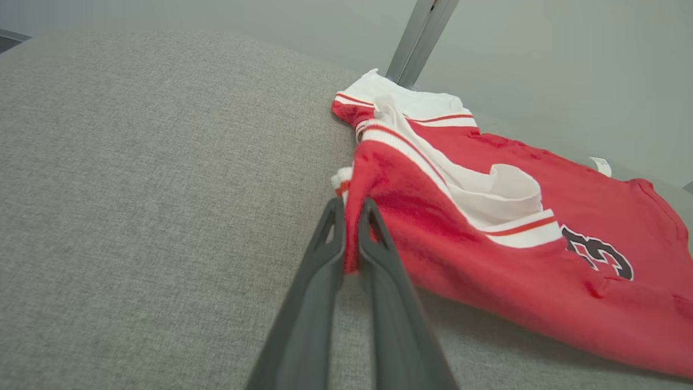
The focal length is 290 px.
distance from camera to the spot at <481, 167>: 27.8 centimeters
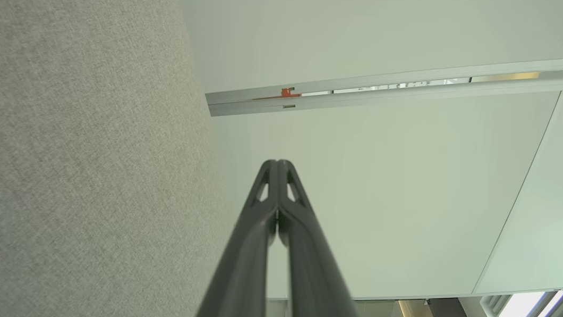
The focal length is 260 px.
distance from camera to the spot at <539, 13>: 57.6 centimeters
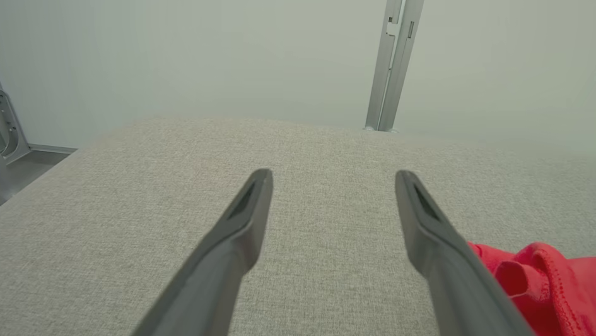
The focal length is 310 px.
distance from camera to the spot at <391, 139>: 43.6 centimeters
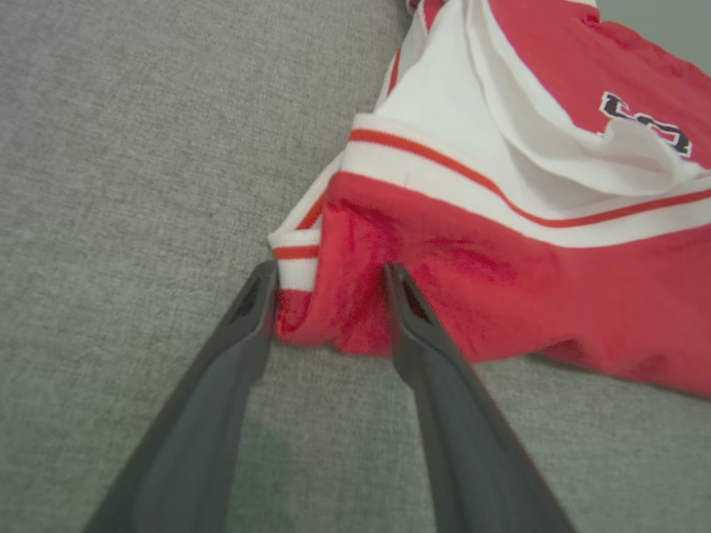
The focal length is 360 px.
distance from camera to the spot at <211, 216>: 10.1 centimeters
